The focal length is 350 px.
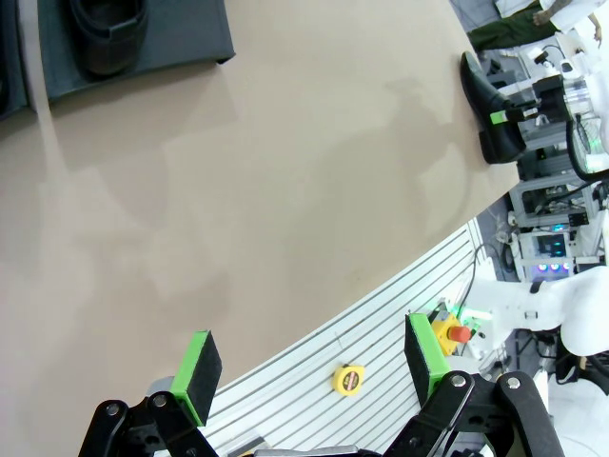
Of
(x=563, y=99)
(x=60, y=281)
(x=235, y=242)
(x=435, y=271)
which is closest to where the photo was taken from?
(x=60, y=281)

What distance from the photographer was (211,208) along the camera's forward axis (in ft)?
1.29

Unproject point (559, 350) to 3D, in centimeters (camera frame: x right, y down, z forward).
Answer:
(203.4, 93.0, 212.3)

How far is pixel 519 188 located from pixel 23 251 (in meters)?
2.79

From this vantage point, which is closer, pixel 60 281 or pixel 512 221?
pixel 60 281

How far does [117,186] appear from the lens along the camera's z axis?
340 mm

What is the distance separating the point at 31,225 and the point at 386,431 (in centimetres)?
77.0

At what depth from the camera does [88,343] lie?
0.31 m

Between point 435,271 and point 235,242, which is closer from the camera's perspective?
point 235,242

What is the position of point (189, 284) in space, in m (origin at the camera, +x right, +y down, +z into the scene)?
(-0.131, 0.056, 0.376)

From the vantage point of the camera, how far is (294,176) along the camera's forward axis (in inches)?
17.77

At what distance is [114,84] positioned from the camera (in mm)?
338

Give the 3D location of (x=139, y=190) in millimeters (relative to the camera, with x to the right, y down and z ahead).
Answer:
(-184, -48, 353)

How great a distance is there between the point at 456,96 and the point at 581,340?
56.9 cm

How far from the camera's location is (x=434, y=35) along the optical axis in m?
0.65

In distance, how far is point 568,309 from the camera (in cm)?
56.0

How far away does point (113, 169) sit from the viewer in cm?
33.8

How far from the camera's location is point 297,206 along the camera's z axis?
1.479 feet

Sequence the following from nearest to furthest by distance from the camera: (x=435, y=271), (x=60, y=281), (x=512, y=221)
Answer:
(x=60, y=281)
(x=435, y=271)
(x=512, y=221)

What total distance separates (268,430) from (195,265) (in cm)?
36.4

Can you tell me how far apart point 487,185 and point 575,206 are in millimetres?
2196

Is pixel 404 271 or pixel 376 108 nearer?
pixel 376 108

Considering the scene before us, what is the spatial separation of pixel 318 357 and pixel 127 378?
36.3 cm
